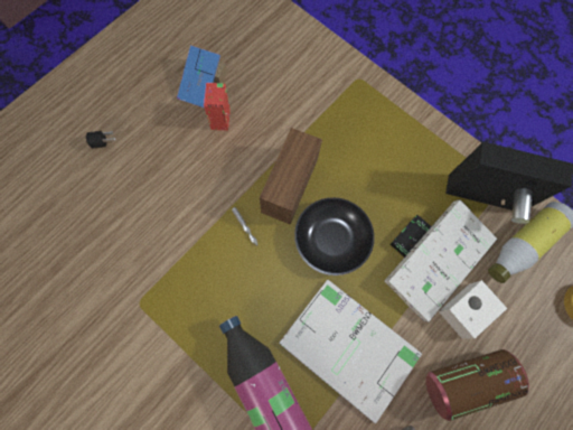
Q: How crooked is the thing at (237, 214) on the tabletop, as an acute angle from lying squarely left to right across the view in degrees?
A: 57 deg
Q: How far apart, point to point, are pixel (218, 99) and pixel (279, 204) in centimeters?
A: 19.8 centimeters
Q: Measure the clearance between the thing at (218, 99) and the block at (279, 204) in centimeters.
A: 11.2 centimeters
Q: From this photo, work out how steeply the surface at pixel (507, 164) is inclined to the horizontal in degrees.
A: 1 deg
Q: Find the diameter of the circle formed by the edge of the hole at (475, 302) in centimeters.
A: 2.1 centimeters
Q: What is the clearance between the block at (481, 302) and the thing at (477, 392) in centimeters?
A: 2.6 centimeters
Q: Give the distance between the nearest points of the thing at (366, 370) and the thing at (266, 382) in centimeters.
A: 2.1 centimeters
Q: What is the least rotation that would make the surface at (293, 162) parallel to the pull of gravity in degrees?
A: 90 deg
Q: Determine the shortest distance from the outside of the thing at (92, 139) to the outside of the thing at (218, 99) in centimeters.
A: 16.0 centimeters
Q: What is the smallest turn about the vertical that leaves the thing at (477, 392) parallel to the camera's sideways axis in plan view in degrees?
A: 16 deg
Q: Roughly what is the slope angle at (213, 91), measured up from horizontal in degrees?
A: 0 deg
